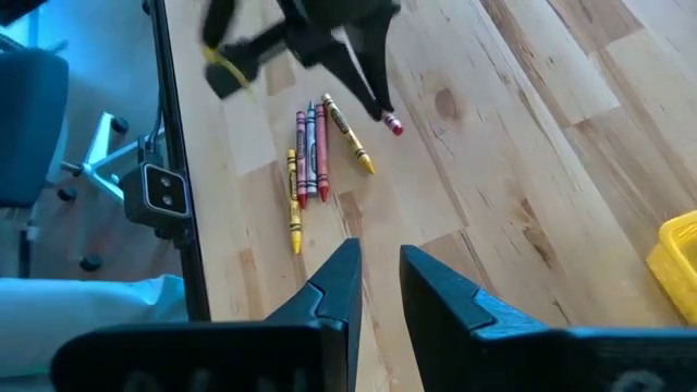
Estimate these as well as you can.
Tell me if pixel (539,294) is nearer to the camera than 30 cm. (Y/N)
=> Y
Estimate the real-world distance between pixel (23,156) and pixel (344,94).
=> 110.5 cm
Camera distance of pixel (527,92)?
=> 27.5 cm
In this picture, how far from the camera is pixel (535,208)?
=> 25.0 cm
which is deeper pixel (23,156) or pixel (651,113)
=> pixel (23,156)
Pick the nearer of pixel (37,137) and pixel (344,94).
=> pixel (344,94)
